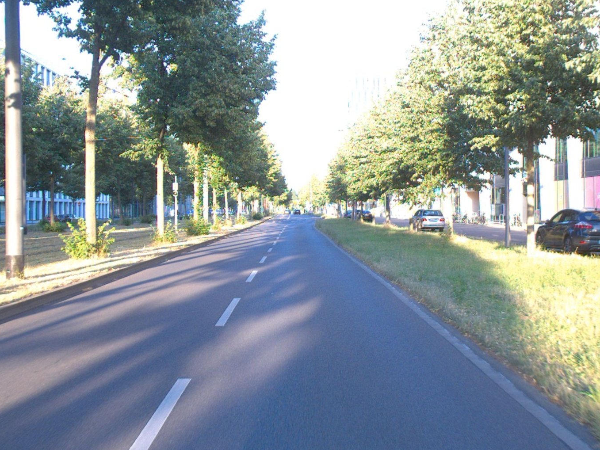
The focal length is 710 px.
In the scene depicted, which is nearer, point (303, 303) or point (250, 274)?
point (303, 303)

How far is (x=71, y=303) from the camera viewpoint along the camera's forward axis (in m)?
11.6

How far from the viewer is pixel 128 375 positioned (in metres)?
6.60

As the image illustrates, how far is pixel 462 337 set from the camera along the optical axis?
8.53 meters

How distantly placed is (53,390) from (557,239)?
19.5m

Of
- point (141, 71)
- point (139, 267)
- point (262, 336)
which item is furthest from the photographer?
point (141, 71)

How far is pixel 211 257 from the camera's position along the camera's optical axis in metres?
23.0

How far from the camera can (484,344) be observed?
8.03m

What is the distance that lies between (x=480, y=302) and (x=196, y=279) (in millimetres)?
7122

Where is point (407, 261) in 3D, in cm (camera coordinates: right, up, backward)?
(279, -90, -1848)

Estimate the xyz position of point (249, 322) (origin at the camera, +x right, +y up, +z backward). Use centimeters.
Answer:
(-68, -124, -954)

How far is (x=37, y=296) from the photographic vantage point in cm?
1117

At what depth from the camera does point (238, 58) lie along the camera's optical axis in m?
28.2

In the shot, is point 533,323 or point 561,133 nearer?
point 533,323

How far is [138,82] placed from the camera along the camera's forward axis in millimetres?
28897

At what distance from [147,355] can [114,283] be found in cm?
756

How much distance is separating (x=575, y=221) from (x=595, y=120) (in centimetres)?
486

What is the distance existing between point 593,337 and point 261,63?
23.2 m

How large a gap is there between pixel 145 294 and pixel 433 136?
62.9ft

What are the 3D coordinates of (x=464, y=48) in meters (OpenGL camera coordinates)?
(4.49, 4.61, -19.39)

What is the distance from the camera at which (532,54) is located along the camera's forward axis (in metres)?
17.5

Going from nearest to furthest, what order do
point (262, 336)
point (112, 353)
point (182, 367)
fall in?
1. point (182, 367)
2. point (112, 353)
3. point (262, 336)

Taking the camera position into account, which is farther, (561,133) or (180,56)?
(180,56)
